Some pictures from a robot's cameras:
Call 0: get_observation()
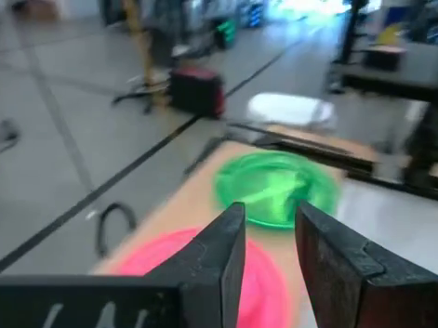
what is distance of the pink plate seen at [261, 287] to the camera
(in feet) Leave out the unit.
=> 0.9
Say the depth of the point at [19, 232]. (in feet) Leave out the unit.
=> 5.5
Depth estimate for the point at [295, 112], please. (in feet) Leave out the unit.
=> 4.8
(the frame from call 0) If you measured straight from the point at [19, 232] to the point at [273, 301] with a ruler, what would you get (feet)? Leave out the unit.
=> 5.9
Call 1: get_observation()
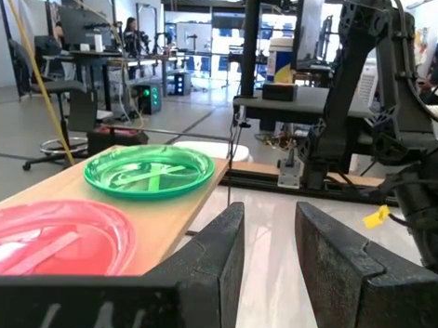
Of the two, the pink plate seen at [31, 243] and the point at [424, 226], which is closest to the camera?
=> pink plate seen at [31, 243]
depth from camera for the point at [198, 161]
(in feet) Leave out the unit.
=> 1.4
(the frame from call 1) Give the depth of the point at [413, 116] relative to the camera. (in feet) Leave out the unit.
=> 1.2
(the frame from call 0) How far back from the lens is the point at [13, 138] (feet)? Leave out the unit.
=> 8.2
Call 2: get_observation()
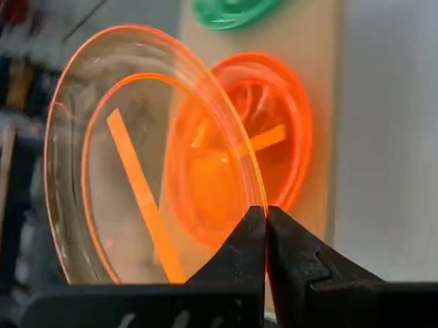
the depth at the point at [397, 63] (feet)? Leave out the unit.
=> 1.1
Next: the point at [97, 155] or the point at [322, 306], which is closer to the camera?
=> point at [322, 306]
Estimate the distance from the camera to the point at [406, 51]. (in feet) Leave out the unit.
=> 1.0
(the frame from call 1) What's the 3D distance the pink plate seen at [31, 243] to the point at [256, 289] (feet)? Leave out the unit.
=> 0.9
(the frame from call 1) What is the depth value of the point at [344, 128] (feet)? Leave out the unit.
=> 2.0
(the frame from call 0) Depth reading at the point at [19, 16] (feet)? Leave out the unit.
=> 18.5
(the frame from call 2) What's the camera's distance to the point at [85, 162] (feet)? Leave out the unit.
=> 0.6
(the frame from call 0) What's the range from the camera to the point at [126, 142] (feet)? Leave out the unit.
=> 8.1
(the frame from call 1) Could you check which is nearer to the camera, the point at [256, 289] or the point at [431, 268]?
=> point at [431, 268]
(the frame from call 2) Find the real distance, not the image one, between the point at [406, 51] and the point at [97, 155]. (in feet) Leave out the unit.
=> 1.1
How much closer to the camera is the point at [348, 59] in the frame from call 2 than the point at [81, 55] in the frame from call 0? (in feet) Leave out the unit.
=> 13.1
